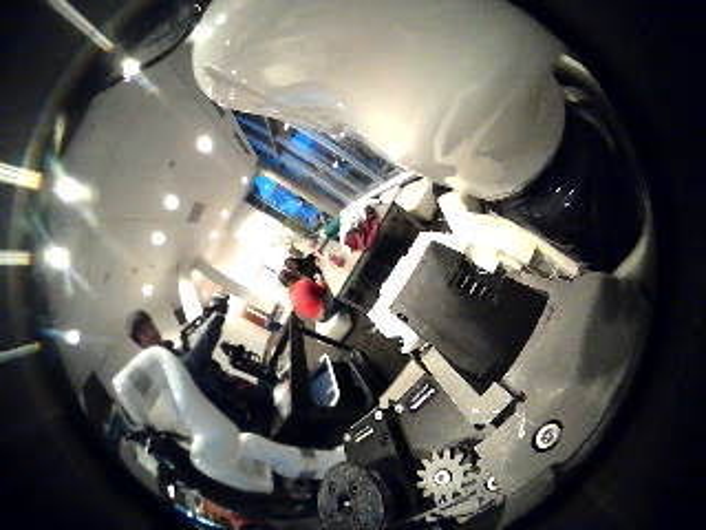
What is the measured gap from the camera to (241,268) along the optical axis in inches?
209.83

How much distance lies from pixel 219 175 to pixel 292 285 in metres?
4.525

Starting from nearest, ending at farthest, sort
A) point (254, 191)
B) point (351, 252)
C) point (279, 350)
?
point (279, 350) < point (351, 252) < point (254, 191)

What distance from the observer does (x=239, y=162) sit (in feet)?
13.642

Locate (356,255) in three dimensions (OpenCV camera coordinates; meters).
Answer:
(0.034, -0.043, 1.402)

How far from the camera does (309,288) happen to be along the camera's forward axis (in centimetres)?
177.5

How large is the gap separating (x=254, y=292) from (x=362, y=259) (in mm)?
5603

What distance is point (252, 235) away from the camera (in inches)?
218.39

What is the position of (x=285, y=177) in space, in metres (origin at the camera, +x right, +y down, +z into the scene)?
(-2.284, -2.828, 5.150)

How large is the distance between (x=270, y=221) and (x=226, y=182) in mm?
2122

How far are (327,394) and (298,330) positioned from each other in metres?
0.499

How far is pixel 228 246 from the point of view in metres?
5.208

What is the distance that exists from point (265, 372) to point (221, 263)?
5925mm

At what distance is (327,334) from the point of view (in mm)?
1841

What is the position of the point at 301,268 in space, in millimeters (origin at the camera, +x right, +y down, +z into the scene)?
(-810, 129, 2585)

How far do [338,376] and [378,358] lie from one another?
0.635 meters

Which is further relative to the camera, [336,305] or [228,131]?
[228,131]

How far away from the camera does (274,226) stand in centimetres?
582.2

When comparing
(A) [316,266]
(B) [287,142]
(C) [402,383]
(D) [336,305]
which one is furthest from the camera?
(B) [287,142]

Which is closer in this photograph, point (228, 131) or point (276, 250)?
point (228, 131)

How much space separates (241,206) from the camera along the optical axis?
543.0 centimetres

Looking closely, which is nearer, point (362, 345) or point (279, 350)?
point (279, 350)

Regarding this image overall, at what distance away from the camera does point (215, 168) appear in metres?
3.328
